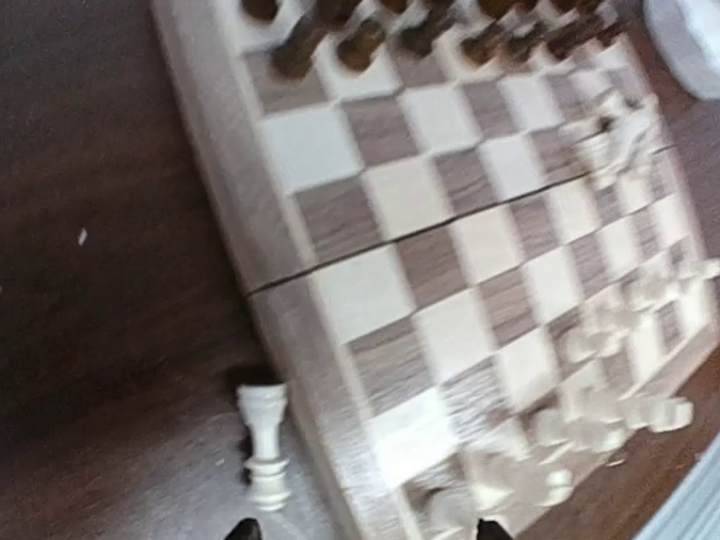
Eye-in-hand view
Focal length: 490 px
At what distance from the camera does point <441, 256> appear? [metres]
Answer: 0.193 metres
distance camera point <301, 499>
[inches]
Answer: 7.2 inches
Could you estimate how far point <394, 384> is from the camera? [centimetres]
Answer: 17.8 centimetres
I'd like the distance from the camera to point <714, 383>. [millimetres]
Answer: 321 millimetres
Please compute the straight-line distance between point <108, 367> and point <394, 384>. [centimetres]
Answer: 10.7 centimetres
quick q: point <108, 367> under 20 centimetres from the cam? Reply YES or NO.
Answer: YES
